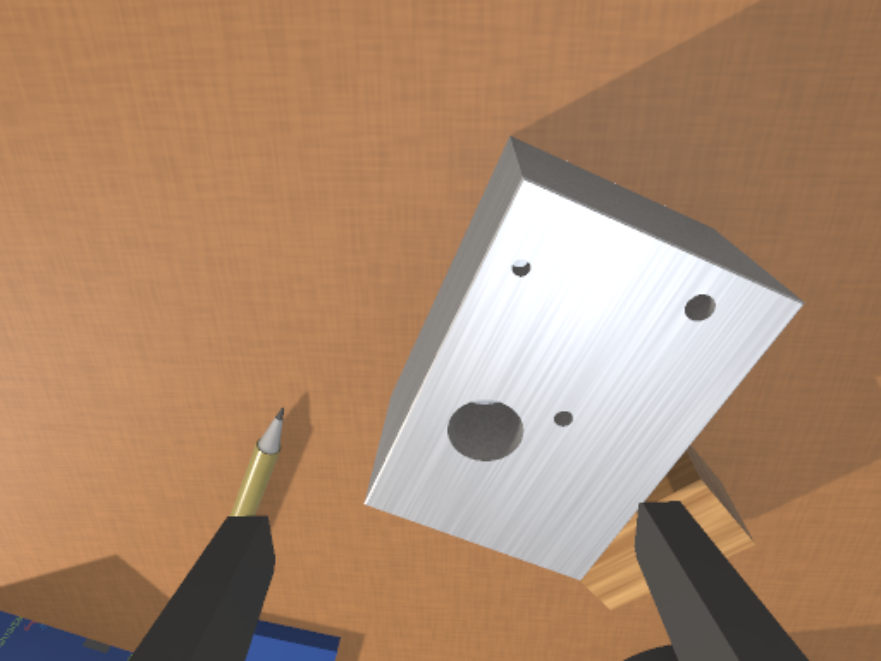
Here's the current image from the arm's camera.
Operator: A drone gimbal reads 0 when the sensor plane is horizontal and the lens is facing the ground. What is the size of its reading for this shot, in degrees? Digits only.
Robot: 27
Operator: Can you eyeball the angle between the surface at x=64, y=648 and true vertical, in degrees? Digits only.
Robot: 0
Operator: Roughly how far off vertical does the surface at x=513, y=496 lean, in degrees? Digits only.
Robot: 90
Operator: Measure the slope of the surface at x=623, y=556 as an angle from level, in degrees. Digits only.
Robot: 0
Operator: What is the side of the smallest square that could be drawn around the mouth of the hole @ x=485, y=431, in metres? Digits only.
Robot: 0.02
